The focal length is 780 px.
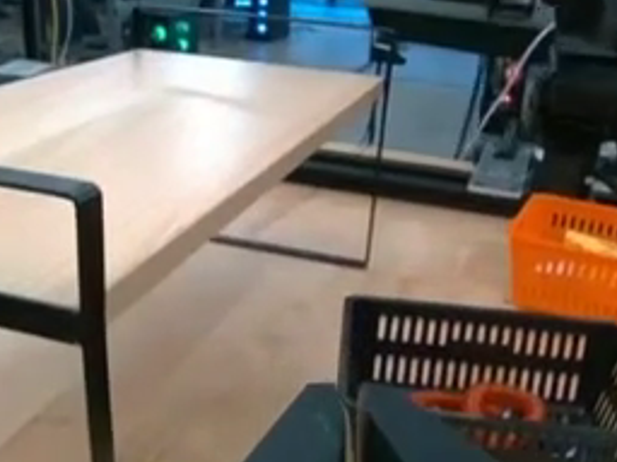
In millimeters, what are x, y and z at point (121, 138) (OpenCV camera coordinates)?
(-88, -43, 365)

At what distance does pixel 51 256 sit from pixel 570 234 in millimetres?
469

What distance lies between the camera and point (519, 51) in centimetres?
111.7

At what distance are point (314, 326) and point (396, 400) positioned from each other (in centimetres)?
41.9

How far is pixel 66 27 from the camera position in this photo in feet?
12.066

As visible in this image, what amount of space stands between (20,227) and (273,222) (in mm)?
436

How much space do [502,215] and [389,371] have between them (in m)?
0.343

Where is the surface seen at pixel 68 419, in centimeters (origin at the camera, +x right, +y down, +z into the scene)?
(-12.6, 9.9, 39.9)

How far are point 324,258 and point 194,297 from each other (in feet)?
0.393

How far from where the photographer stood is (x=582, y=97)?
2.280ft

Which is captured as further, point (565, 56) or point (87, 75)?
point (565, 56)

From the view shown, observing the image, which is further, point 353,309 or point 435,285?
point 435,285

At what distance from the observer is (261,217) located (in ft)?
2.286

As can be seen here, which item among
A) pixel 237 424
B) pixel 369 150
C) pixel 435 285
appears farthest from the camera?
pixel 369 150

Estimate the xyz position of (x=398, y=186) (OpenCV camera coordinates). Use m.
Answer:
(0.087, -0.043, 0.772)

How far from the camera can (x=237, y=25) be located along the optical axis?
155.86 inches

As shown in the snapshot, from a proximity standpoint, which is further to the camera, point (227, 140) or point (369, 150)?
point (369, 150)

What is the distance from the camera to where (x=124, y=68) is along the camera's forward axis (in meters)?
0.524

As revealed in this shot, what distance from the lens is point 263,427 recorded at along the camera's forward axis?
40.6cm

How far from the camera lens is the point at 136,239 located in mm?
252

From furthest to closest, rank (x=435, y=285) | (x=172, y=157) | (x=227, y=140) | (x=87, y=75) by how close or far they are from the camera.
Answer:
(x=435, y=285)
(x=87, y=75)
(x=227, y=140)
(x=172, y=157)

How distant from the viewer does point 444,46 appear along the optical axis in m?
1.185

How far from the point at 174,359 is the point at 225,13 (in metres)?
3.654
